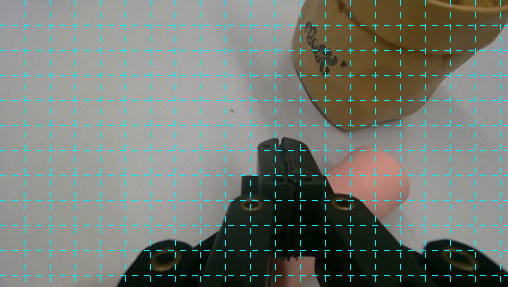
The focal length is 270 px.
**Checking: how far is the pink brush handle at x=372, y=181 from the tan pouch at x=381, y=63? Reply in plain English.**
approx 4.9 centimeters

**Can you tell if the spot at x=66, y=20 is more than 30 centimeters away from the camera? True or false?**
False.

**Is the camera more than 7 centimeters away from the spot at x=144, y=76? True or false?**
True.

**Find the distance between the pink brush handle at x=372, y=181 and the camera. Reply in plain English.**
10.7 centimeters, roughly.

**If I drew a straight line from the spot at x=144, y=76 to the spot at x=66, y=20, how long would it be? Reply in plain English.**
Looks like 7.2 centimeters.

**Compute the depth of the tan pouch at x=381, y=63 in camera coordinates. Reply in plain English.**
About 11.1 centimeters.

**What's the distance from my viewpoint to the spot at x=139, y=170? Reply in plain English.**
Close to 12.6 centimeters.

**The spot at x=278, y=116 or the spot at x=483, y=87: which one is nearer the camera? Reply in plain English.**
The spot at x=278, y=116 is nearer the lens.

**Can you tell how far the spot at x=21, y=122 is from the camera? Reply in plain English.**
It's about 13.2 centimeters away.

